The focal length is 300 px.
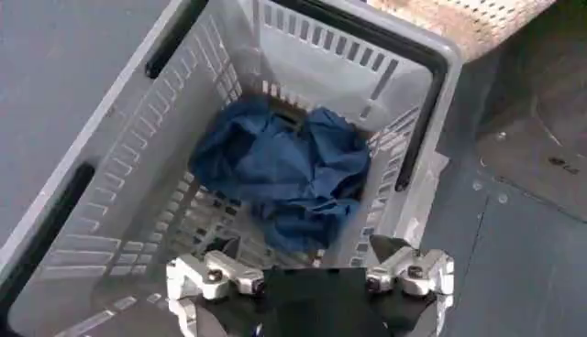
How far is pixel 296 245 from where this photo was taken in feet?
1.248

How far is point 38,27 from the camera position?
1.882 feet

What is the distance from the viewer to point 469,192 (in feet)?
1.699

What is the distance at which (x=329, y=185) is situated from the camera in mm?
355

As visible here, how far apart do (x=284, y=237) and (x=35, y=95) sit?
522 millimetres

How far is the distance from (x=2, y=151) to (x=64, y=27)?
0.259 meters

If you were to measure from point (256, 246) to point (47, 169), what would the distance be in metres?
0.385

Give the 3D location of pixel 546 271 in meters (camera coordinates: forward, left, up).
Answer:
(0.488, -0.409, -0.161)

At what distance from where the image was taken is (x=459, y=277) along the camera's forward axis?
1.572ft

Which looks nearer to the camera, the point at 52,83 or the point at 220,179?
the point at 220,179

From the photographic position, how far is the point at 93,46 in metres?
0.566

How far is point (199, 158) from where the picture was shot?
1.302ft

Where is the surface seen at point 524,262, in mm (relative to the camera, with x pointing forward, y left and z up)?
(490, -375, -147)

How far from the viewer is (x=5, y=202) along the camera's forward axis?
1.581 feet

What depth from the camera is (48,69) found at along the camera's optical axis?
549mm

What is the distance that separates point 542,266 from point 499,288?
8.5cm

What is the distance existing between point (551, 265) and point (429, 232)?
0.670 feet

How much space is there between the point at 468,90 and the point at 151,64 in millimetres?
551

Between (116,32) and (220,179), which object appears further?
(116,32)

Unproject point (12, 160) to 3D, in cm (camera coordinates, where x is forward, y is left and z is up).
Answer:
(50.1, 46.9, 2.0)
